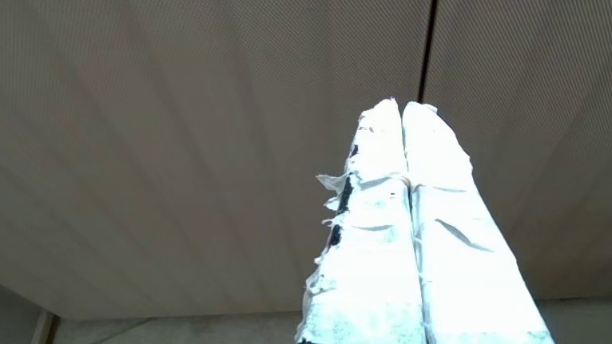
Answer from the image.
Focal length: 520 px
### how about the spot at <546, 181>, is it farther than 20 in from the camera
No

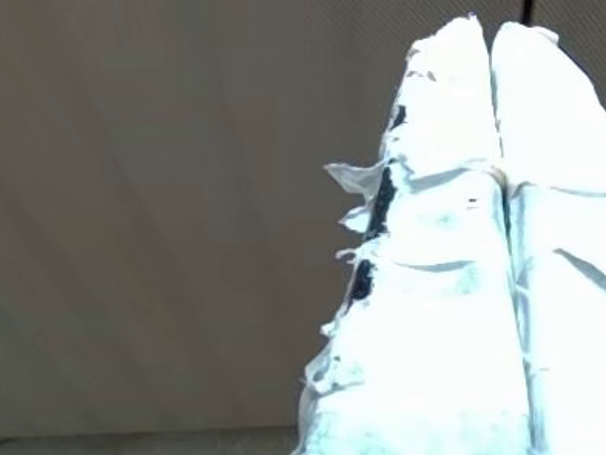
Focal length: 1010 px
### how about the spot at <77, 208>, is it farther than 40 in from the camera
No

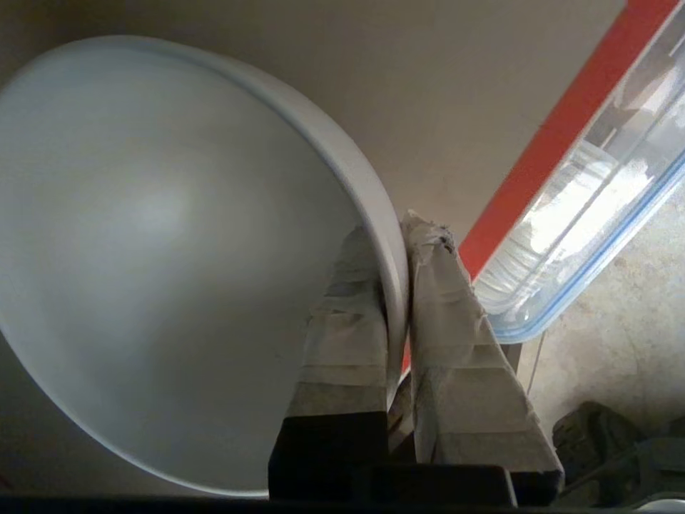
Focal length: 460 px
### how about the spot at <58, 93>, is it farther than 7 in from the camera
No

